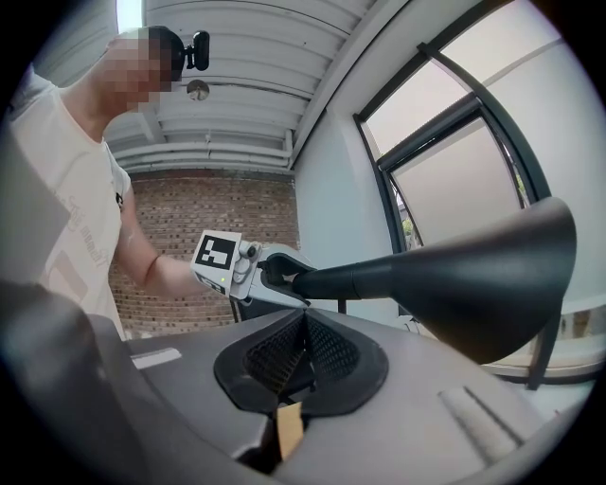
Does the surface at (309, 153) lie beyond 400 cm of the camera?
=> No.
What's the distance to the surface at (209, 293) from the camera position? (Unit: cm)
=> I'd estimate 137 cm.
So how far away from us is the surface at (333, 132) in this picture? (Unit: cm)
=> Close to 109 cm.
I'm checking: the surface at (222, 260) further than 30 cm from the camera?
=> No.
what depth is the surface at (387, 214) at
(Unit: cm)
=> I'd estimate 95 cm.
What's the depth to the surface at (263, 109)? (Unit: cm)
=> Depth: 125 cm.
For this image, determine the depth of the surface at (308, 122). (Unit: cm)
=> Roughly 131 cm.
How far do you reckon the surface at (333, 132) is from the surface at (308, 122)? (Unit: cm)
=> 45 cm
